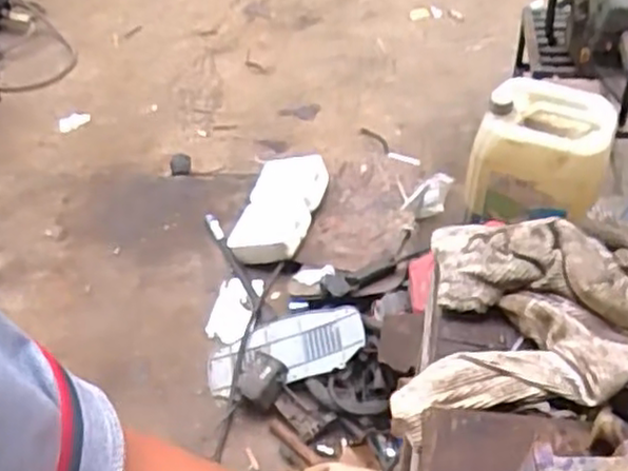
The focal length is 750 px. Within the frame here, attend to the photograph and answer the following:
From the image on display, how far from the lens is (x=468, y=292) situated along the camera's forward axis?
2.221 feet

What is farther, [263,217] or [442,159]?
[442,159]

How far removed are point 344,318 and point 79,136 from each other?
49.92 inches

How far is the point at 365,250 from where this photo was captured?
1.768 m

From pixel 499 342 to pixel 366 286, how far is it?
990 mm

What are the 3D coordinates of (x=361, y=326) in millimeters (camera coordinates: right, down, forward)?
(103, 195, 1591)

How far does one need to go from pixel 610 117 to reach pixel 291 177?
76.0 centimetres

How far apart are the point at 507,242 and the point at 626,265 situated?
4.26 inches

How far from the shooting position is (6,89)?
8.396 ft

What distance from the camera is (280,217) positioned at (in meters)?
1.794

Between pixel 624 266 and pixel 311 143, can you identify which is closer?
pixel 624 266

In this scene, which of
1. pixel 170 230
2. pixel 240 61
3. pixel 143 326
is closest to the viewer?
pixel 143 326

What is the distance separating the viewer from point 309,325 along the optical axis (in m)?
1.622

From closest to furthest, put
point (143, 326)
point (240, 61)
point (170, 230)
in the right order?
point (143, 326)
point (170, 230)
point (240, 61)

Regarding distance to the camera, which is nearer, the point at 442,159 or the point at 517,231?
the point at 517,231

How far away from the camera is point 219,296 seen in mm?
1764

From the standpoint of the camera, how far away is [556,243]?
0.668 meters

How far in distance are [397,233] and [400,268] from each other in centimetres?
12.9

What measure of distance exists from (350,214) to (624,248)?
46.28 inches

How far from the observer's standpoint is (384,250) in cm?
175.1

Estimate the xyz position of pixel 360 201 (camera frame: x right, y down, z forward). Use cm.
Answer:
(11.8, -8.3, 187.5)

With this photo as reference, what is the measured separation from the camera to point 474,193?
162.6 centimetres

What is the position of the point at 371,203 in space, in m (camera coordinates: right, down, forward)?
(0.144, -0.078, 1.863)
